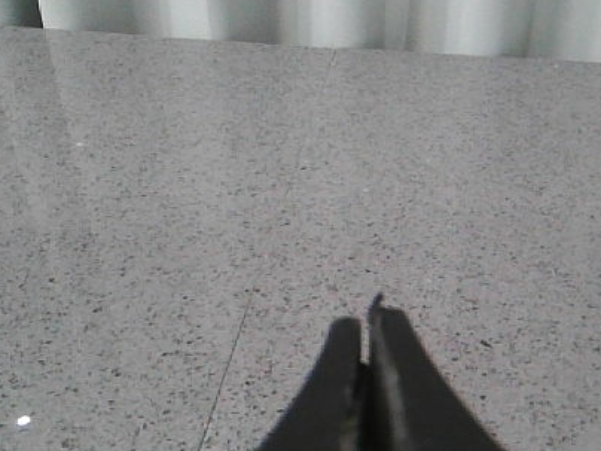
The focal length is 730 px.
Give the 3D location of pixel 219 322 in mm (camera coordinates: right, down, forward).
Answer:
(-41, 49, 381)

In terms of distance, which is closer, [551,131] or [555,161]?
[555,161]

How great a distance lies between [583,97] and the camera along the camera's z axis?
574 mm

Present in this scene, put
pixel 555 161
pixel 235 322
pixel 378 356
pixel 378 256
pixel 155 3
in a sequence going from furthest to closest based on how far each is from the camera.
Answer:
pixel 155 3, pixel 555 161, pixel 378 256, pixel 235 322, pixel 378 356

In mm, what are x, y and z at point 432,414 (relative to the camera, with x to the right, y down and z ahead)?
(15, 21, 84)

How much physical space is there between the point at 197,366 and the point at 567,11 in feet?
1.579

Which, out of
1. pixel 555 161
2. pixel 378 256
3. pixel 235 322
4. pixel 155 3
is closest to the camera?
pixel 235 322

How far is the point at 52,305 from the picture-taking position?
395 mm

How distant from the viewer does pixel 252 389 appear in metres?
0.346

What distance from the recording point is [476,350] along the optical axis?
0.360m

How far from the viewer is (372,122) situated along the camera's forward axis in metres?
0.546

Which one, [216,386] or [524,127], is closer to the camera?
[216,386]

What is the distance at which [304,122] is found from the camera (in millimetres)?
548

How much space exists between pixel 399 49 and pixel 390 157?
210mm

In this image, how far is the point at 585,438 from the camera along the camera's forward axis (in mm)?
318

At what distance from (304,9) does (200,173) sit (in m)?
0.249

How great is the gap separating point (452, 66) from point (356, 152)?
17.3 centimetres

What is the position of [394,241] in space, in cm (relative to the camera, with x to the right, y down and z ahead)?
(5.6, 1.0, 43.0)

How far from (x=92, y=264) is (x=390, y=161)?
204mm

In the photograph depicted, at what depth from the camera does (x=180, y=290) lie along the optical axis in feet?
1.313

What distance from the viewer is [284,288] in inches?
15.71

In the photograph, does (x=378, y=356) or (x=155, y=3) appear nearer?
(x=378, y=356)

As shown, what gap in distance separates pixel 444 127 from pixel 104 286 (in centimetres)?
27.1
